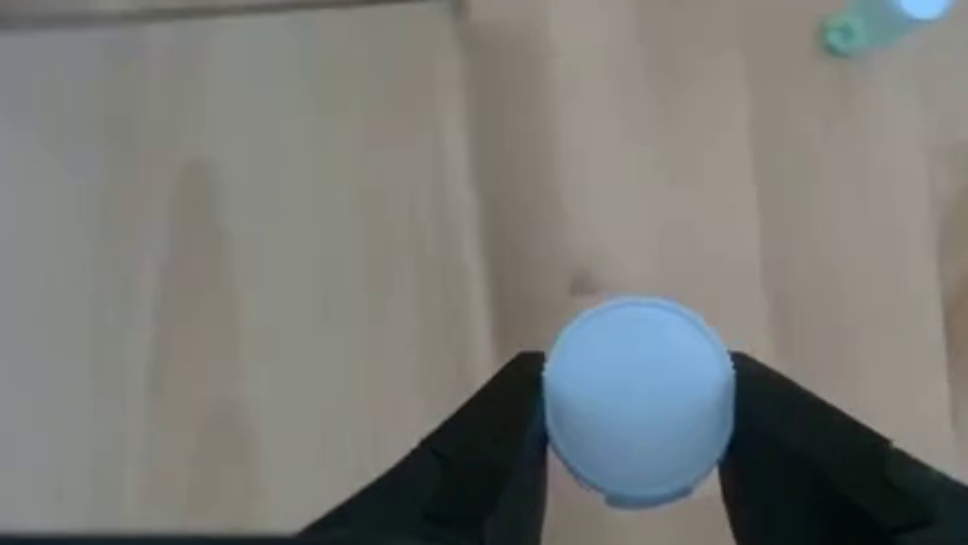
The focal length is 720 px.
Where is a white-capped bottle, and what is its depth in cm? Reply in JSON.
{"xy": [640, 398], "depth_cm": 9.4}
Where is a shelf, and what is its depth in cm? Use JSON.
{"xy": [190, 199], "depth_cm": 26.6}
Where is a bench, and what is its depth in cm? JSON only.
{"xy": [783, 133], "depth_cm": 35.0}
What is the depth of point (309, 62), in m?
0.27
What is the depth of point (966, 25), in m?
0.36
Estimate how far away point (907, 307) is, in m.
0.36
